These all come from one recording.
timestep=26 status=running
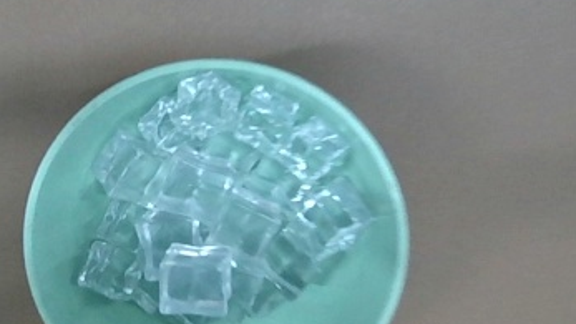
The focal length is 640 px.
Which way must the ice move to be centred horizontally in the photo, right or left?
right
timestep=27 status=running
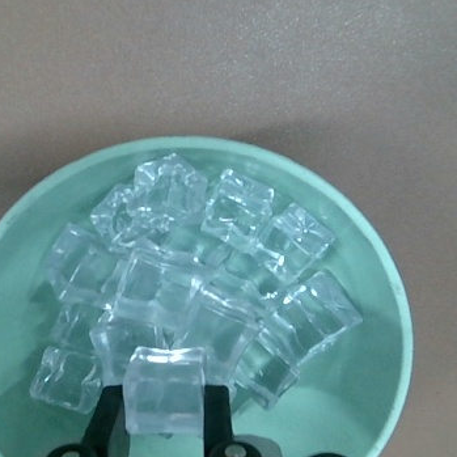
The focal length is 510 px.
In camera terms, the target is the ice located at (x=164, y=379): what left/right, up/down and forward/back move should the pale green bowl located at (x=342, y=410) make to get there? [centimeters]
6 cm to the left, 2 cm up and 2 cm back
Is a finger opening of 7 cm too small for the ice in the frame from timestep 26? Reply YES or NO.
NO
